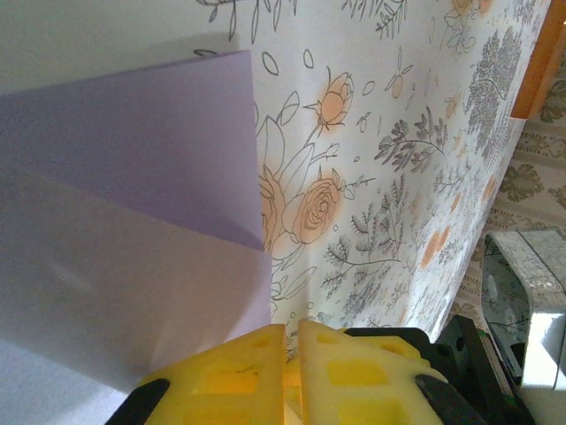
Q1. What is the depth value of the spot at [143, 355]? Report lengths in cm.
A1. 8.6 cm

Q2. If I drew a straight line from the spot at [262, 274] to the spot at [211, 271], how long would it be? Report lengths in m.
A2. 0.024 m

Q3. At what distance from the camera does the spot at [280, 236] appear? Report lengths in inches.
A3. 4.6 in

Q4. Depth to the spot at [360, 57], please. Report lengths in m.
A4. 0.117 m

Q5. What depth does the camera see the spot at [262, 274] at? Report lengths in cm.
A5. 11.5 cm

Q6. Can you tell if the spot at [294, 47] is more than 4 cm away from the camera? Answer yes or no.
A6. yes

